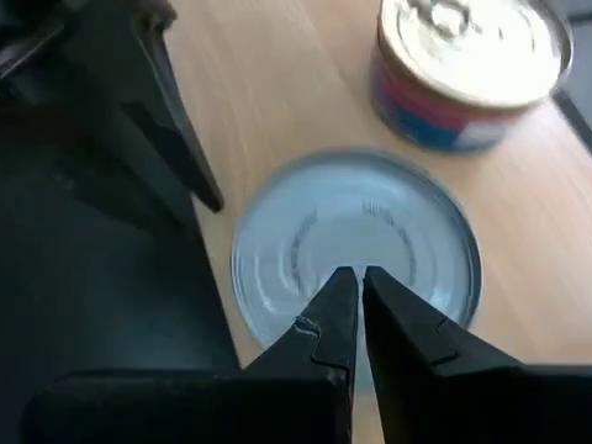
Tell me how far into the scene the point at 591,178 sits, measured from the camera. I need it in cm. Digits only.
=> 18.6
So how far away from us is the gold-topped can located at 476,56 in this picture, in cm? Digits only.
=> 16.3
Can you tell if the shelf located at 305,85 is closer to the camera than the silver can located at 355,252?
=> no
